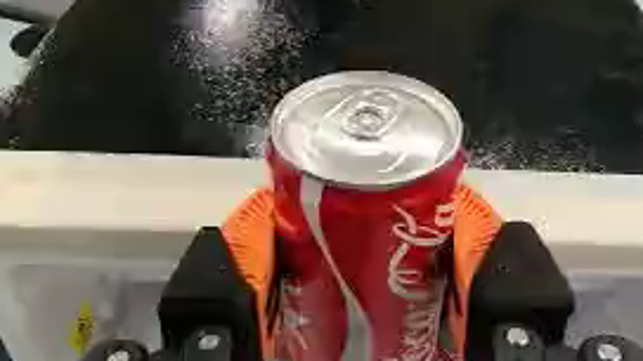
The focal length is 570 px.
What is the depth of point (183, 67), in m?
0.357
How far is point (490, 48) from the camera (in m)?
0.413
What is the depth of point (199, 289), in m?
0.132
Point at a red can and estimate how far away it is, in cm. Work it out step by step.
Location: (365, 145)
Endpoints: (277, 235), (447, 235)
Size in the image = 447 - 277 = 170 px
Real size ≈ 4.8 cm
Distance = focal length · real size / size in the image = 570 · 4.8 / 170 = 16.1 cm
